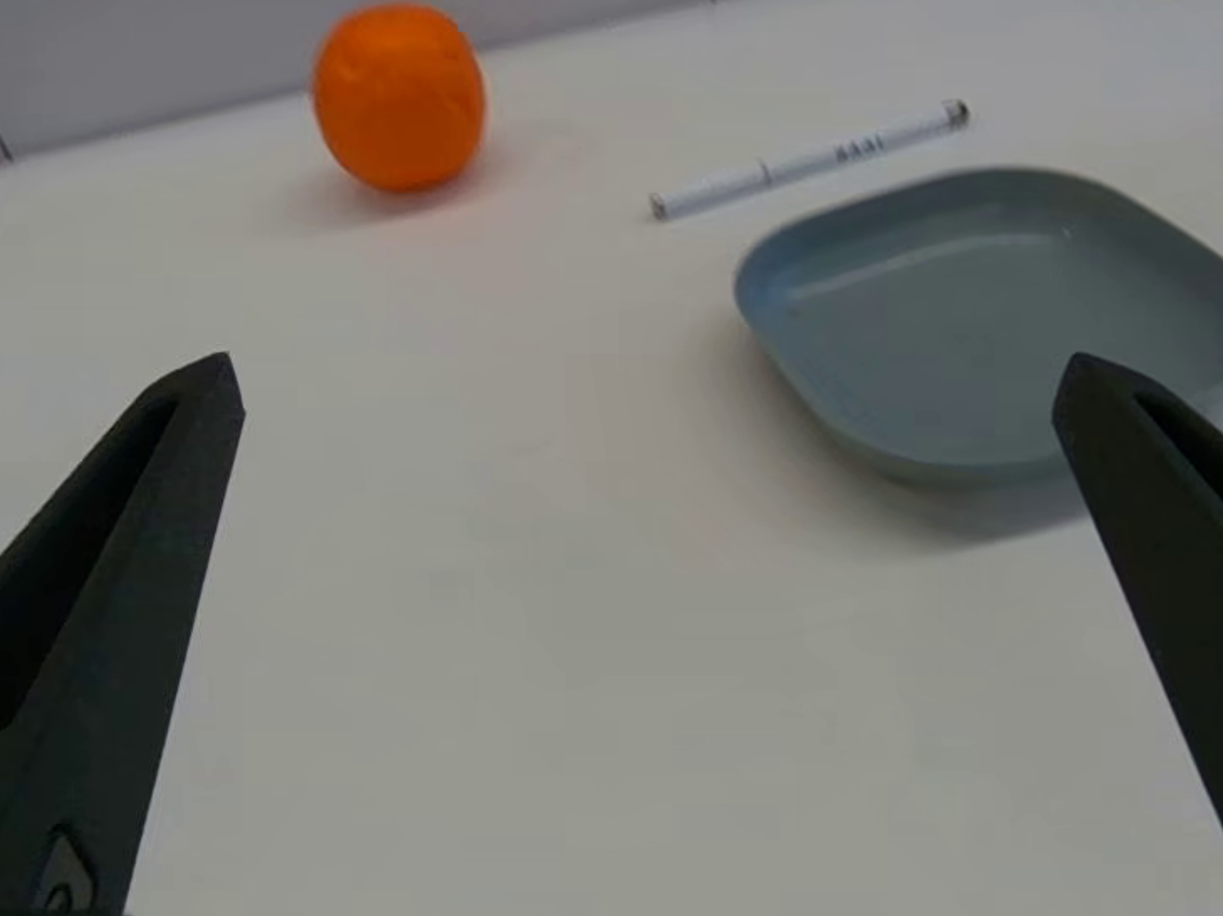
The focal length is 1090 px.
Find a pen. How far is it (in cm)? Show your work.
Location: (762, 175)
Edges: (653, 209), (969, 111)
Apparent size = √((969 - 653)² + (209 - 111)²) = 331 px
True size ≈ 13.9 cm
Distance from the camera = focal length · true size / apparent size = 1090 · 13.9 / 331 = 45.8 cm
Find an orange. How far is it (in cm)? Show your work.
Location: (398, 79)
Edges: (398, 4), (398, 190)
Apparent size = 190 - 4 = 186 px
True size ≈ 7.5 cm
Distance from the camera = focal length · true size / apparent size = 1090 · 7.5 / 186 = 44.0 cm
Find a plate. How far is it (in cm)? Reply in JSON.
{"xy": [926, 297], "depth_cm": 35.0}
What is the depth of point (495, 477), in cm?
32.9
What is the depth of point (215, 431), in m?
0.112
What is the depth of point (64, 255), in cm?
49.5
